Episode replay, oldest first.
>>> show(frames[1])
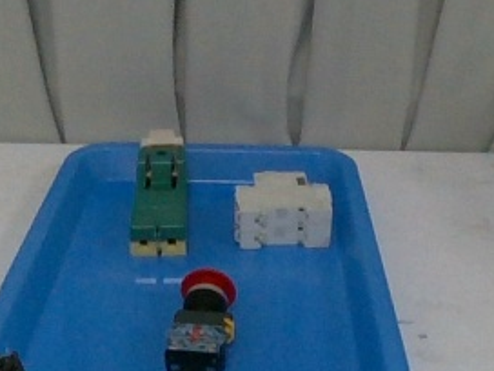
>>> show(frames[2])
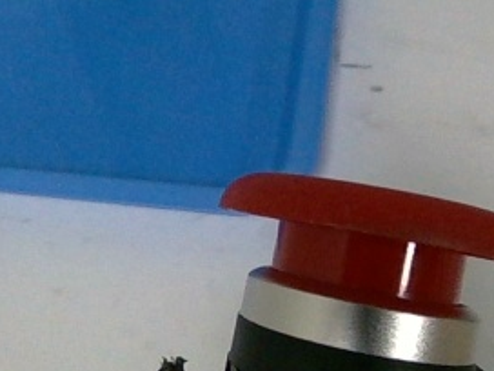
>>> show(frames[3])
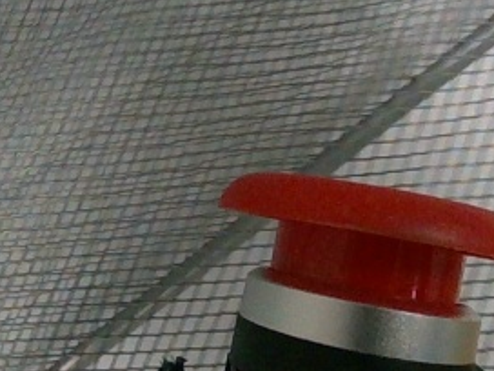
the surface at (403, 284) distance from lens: 8.1 centimetres.
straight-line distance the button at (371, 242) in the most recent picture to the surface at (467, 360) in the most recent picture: 1.8 centimetres.
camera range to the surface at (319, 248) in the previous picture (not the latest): 8.3 centimetres.
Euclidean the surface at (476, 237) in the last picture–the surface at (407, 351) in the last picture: 1.4 centimetres.
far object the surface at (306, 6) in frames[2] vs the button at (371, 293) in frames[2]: The surface at (306, 6) in frames[2].
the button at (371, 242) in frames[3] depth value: 8.1 centimetres.
